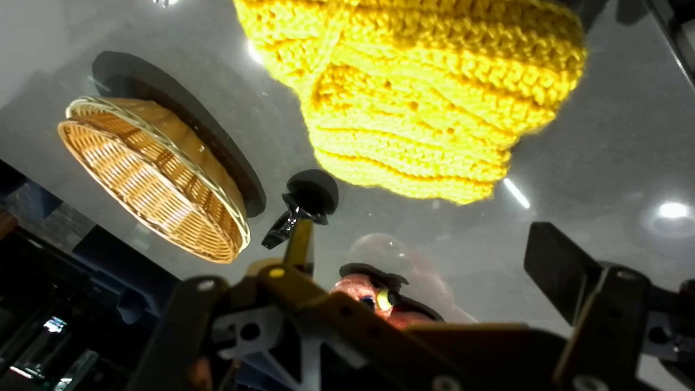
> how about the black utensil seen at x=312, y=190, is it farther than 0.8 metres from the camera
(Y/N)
N
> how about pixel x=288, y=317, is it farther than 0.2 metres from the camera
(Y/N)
N
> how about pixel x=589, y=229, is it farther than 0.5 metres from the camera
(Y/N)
N
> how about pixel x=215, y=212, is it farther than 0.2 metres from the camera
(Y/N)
Y
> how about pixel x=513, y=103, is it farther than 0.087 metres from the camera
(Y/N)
Y
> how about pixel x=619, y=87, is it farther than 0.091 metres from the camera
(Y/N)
Y
